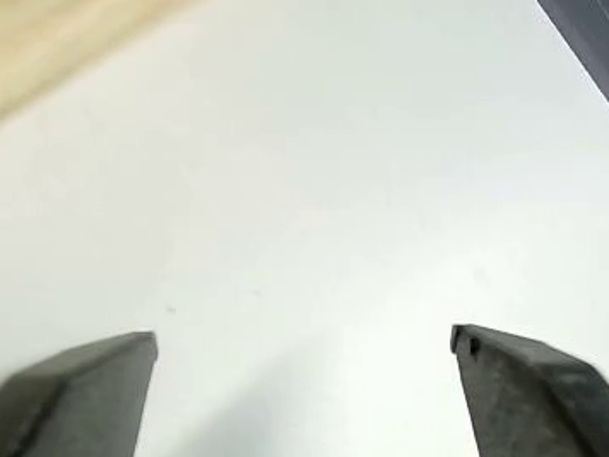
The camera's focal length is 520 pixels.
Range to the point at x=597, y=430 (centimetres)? about 5.8 cm
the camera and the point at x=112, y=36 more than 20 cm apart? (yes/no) no
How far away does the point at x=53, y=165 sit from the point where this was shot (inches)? about 4.8 in
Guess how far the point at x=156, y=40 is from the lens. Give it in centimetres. about 15.8 cm
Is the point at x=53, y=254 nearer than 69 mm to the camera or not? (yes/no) no
